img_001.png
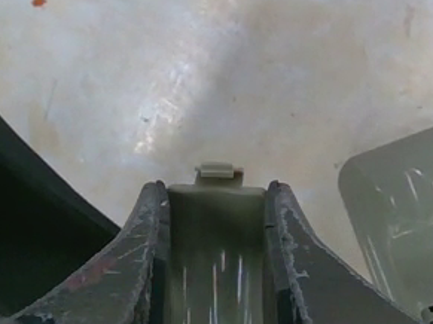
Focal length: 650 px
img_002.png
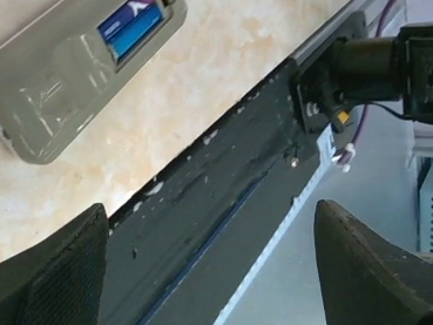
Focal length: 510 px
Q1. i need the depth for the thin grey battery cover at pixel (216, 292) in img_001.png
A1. 15.2 cm

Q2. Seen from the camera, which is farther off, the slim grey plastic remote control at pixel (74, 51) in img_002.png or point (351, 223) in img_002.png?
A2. the slim grey plastic remote control at pixel (74, 51) in img_002.png

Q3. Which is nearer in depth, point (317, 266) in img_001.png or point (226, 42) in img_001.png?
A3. point (317, 266) in img_001.png

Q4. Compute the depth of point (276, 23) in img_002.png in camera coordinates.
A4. 41.4 cm

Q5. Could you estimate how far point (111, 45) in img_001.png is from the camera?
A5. 28.1 cm

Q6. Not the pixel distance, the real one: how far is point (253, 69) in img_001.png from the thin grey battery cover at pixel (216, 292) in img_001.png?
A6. 12.6 cm

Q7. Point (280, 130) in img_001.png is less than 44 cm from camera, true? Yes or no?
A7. yes

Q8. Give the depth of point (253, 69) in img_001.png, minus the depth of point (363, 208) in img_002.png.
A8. -36.9 cm

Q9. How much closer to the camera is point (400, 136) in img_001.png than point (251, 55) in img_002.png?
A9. 15.1 cm

